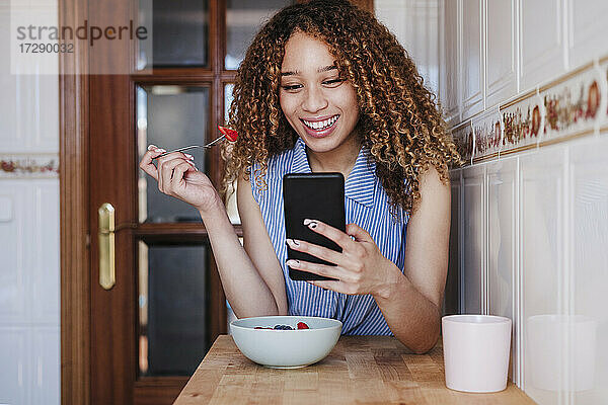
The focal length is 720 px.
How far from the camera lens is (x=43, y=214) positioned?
2.30 meters

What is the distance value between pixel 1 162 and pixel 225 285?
116cm

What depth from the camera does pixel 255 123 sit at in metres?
1.58

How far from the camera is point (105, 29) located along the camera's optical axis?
7.51 ft

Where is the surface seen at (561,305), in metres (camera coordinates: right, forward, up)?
(0.33, 0.93, -0.13)

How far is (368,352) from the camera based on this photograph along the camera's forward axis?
1.32 meters

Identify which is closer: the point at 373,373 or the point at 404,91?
the point at 373,373

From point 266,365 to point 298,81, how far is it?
558 mm

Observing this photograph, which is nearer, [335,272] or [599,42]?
[599,42]

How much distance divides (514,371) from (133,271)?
1.45 m

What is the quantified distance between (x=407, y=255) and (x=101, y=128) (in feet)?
4.16

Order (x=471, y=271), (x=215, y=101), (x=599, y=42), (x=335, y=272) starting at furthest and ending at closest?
(x=215, y=101) > (x=471, y=271) > (x=335, y=272) > (x=599, y=42)

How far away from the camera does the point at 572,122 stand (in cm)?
90

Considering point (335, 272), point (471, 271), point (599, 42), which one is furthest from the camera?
point (471, 271)

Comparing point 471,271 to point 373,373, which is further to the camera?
point 471,271

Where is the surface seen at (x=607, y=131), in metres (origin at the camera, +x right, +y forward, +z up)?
(0.33, 0.79, 0.08)

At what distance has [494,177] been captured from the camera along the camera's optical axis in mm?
1279

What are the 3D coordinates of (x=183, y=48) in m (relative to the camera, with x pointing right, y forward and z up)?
(-0.38, 2.29, 0.49)

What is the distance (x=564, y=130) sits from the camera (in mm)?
922

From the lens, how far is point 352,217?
61.1 inches

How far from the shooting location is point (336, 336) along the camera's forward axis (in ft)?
3.93

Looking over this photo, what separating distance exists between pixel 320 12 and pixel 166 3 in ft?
3.26

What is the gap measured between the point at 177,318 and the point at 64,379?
403 millimetres
